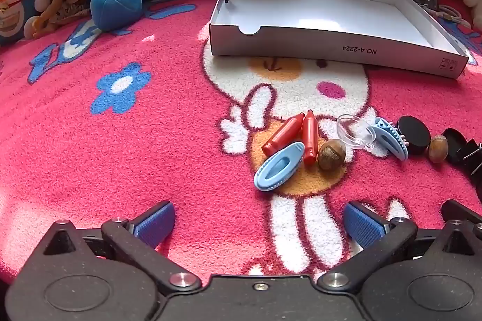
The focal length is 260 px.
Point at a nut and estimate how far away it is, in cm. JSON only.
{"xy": [331, 154], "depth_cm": 16.0}
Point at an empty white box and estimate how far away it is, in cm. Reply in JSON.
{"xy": [332, 23], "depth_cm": 30.4}
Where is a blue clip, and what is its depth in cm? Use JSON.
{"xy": [279, 166], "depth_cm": 15.9}
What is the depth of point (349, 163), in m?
0.172
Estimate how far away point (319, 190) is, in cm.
15.9
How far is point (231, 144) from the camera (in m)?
0.180
